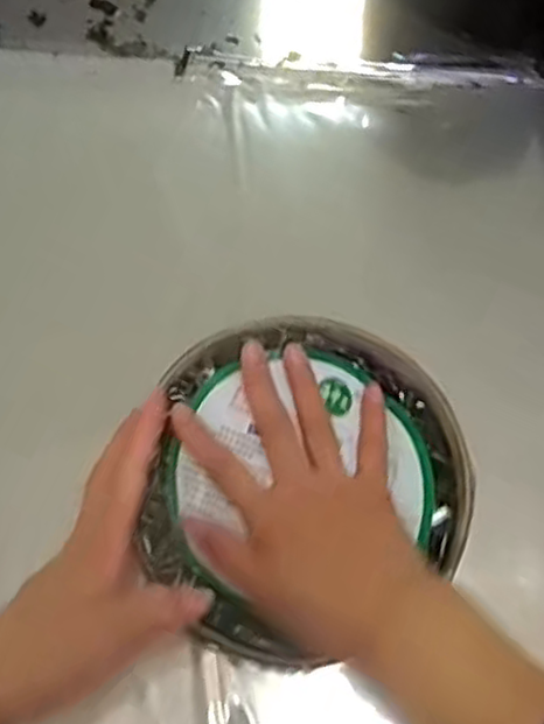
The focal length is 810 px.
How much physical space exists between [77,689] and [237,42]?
0.508 metres

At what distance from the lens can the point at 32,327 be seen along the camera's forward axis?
0.532 metres

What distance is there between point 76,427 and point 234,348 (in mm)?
125

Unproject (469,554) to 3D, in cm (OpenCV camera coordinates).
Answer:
(11.8, 11.3, 50.0)

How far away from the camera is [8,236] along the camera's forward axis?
53.7cm

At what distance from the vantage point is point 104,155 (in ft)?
1.839

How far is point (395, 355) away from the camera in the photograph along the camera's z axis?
1.584 feet

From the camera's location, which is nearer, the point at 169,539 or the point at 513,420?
the point at 169,539

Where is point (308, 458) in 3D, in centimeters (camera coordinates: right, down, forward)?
(2.0, 5.2, 45.6)

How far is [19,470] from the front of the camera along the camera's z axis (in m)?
0.516

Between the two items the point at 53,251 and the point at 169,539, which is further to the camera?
the point at 53,251

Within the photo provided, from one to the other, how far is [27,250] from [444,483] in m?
0.306

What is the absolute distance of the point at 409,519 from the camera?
0.452 meters

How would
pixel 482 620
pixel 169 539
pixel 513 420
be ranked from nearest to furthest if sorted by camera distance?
1. pixel 482 620
2. pixel 169 539
3. pixel 513 420

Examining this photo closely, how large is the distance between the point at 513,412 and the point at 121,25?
44.9 cm

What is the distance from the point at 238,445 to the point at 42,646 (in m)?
0.144

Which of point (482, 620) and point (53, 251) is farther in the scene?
point (53, 251)

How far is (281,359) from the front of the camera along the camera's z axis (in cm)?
47.6

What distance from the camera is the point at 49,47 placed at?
2.130ft

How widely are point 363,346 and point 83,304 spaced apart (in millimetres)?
191

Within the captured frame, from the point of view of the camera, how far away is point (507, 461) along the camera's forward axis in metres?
0.514

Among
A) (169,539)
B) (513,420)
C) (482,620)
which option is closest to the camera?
(482,620)

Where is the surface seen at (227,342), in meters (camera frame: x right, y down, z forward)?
(-0.026, -0.013, 0.474)
